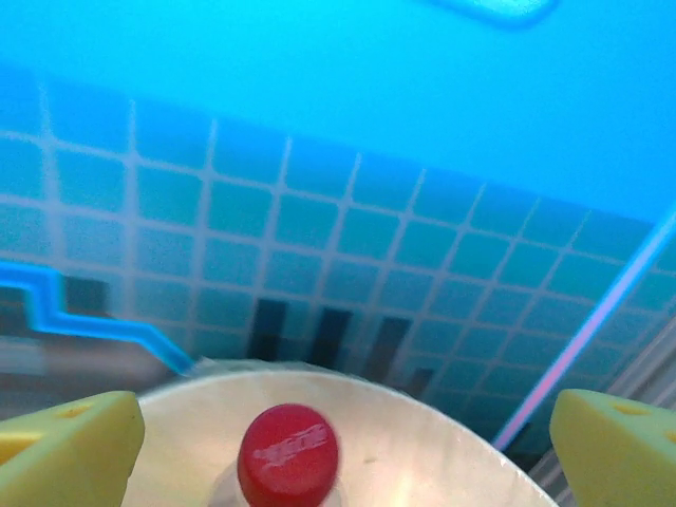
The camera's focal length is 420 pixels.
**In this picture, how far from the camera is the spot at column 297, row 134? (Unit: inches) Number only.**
8.2

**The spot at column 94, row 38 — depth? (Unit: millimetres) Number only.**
177

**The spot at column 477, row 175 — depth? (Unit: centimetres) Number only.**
23.2

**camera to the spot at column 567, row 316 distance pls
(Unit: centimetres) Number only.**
29.9

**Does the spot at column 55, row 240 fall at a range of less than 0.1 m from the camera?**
no

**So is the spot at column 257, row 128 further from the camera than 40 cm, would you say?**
no

